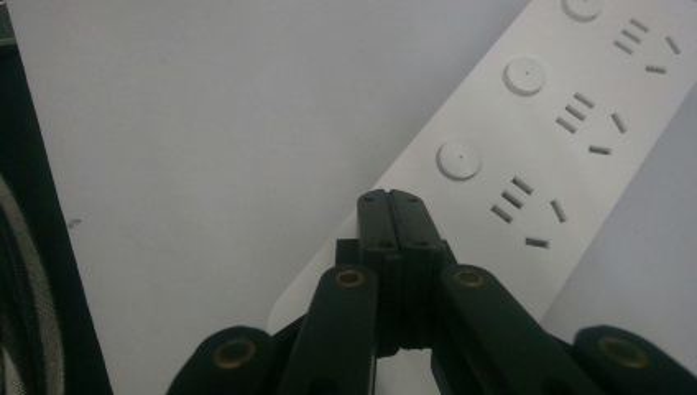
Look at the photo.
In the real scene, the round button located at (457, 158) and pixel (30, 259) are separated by 170 millimeters, point to point.
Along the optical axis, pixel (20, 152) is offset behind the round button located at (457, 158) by 30 millimeters.
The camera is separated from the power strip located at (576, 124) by 130 millimeters.
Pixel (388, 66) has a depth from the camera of 170 millimeters.
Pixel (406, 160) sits 125 millimeters from the camera.
